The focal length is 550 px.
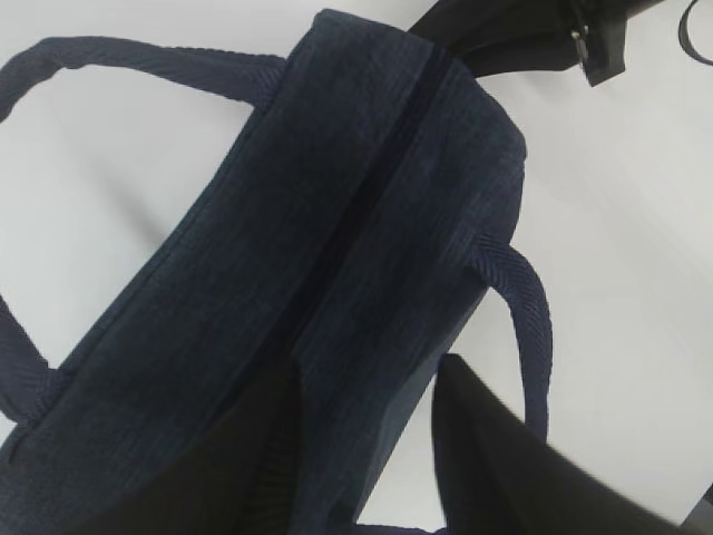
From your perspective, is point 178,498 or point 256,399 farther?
point 256,399

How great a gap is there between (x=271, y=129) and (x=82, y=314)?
26.4cm

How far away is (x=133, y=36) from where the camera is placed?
0.355 meters

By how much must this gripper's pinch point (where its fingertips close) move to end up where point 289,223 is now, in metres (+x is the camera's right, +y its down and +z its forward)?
(-0.018, -0.041, 0.004)

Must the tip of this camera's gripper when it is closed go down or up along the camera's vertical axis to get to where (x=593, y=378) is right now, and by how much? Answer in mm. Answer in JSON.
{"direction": "down", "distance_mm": 48}

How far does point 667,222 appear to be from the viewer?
376 millimetres

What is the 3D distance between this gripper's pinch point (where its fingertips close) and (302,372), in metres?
0.018

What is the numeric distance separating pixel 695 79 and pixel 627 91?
0.052 metres

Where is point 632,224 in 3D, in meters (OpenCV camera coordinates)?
(0.186, -0.017, 0.373)

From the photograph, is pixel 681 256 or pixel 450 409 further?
pixel 681 256

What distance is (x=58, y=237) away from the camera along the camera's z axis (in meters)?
0.338

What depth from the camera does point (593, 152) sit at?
37.7 centimetres

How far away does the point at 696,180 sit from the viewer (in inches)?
15.01

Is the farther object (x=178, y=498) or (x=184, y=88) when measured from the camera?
(x=184, y=88)

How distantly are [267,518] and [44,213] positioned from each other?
12.55 inches

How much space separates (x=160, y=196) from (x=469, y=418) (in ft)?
0.982

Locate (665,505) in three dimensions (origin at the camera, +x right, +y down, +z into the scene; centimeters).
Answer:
(19.7, 16.3, 35.3)

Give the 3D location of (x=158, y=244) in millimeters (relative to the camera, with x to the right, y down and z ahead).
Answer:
(-123, -3, 342)

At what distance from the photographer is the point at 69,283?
13.21 inches

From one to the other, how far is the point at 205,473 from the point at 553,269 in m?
0.327

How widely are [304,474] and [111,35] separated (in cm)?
33.1

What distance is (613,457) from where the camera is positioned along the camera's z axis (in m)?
0.353

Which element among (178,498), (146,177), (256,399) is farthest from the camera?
(146,177)

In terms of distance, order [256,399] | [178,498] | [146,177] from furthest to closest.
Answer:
[146,177] → [256,399] → [178,498]

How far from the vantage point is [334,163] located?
0.418ft

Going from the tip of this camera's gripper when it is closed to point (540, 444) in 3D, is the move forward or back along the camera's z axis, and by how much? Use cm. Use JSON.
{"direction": "back", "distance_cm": 3.8}

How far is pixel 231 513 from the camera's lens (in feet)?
0.213
